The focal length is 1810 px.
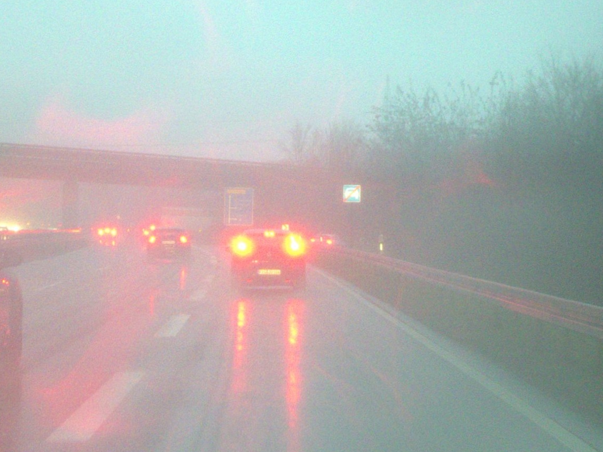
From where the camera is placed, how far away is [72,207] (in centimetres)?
6432

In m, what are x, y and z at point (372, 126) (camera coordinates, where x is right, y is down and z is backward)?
(2.51, -3.46, -63.66)

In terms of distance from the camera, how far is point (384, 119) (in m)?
63.7

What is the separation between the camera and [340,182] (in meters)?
63.8

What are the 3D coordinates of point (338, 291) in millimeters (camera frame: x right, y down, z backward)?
(1322, 2299, -63841)

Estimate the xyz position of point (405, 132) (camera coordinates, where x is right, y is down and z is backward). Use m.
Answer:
(3.67, -3.27, -63.67)

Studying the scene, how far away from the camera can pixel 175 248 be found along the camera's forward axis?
70.1 m

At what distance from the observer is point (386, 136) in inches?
2508

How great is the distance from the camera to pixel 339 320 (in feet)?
209

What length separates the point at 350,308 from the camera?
63886 mm

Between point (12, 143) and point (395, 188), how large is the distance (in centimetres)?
1358

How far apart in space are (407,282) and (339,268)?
2429 mm

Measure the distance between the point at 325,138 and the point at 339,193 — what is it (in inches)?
78.4

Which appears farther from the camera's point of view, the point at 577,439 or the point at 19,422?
the point at 19,422

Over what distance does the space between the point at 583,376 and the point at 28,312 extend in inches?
238

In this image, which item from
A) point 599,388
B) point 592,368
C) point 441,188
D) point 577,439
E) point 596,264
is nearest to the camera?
point 577,439

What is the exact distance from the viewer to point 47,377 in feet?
48.3

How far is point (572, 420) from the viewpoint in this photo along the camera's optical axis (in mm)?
13577

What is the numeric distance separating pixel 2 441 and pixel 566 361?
6.72 m

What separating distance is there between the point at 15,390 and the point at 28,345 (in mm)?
378

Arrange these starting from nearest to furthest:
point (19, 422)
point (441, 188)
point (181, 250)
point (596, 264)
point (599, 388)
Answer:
point (19, 422)
point (599, 388)
point (596, 264)
point (441, 188)
point (181, 250)

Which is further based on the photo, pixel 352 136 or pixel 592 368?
pixel 352 136

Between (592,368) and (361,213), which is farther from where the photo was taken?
(361,213)
